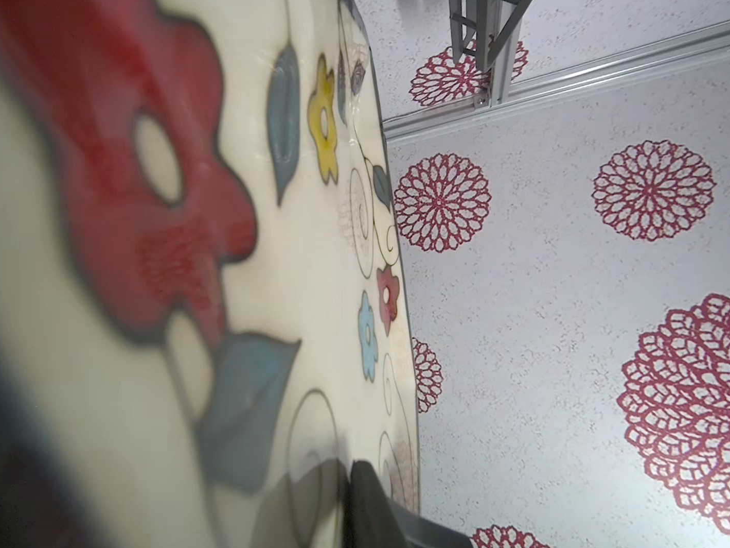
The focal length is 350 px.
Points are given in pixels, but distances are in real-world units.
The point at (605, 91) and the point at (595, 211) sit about 215 mm from each other.
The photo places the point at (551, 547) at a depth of 719 mm.
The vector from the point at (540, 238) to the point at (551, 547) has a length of 564 mm.
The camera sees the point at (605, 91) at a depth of 732 mm.
